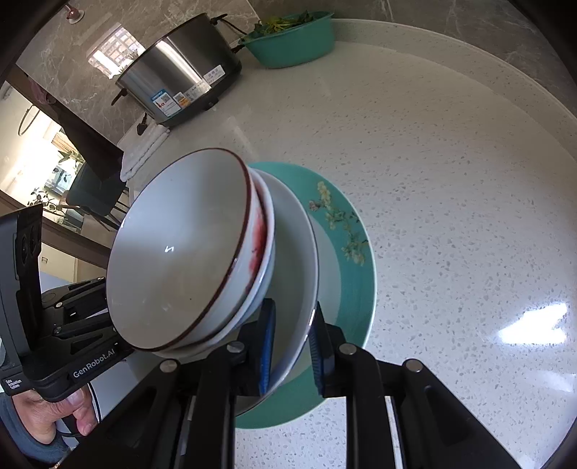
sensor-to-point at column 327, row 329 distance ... 9 cm
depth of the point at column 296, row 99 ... 27 cm
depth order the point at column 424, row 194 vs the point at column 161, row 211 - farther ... the point at column 424, row 194
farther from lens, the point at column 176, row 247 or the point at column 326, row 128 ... the point at column 326, row 128
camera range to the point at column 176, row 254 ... 15 cm
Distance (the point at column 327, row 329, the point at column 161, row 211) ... 13 cm
